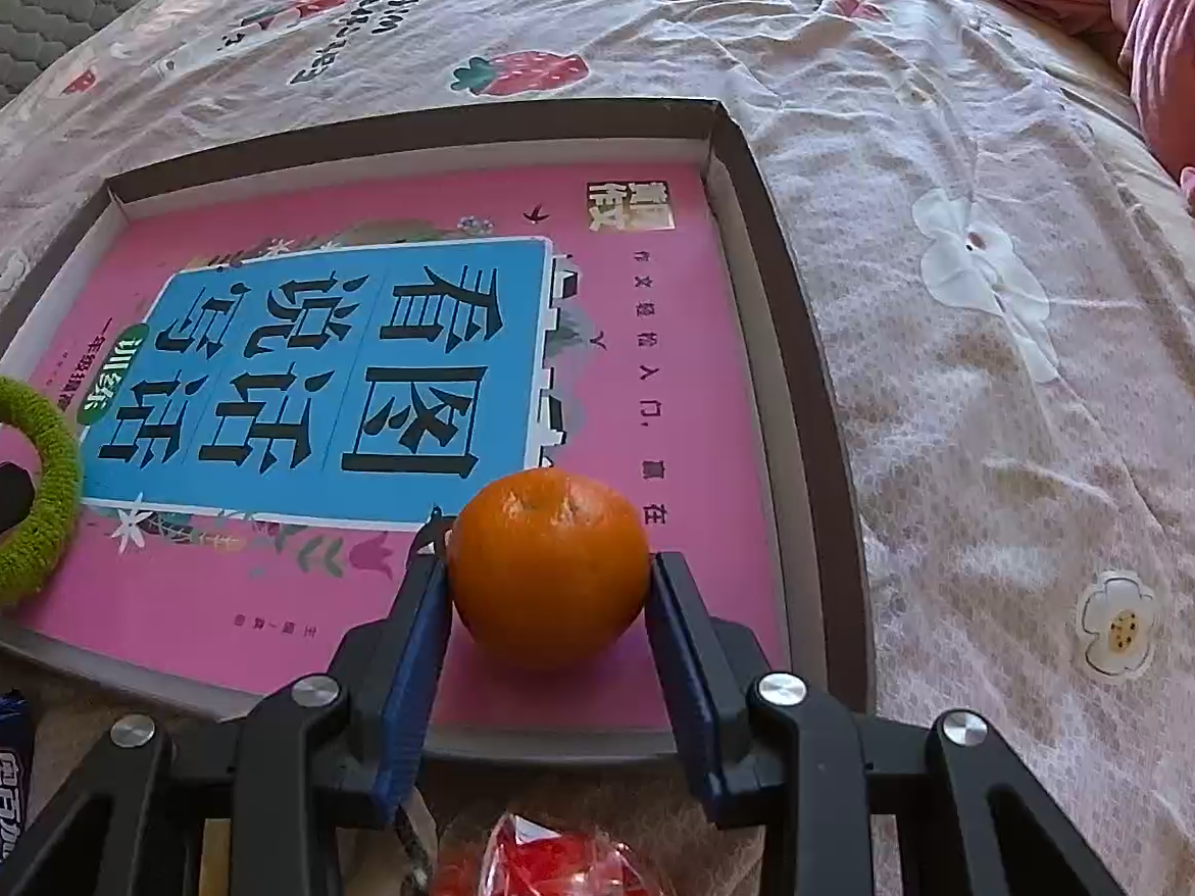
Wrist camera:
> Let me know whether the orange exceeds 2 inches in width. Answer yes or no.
no
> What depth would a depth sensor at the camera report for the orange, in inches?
approximately 4.0 inches
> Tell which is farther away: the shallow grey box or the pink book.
the pink book
